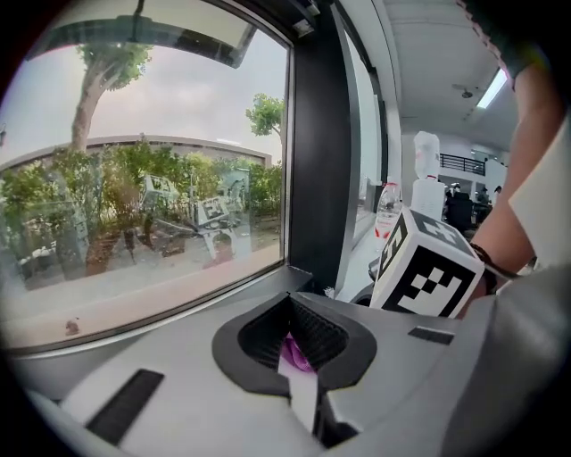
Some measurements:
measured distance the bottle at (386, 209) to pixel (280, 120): 47 cm.
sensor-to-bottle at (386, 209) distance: 44 cm.
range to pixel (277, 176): 26 cm.
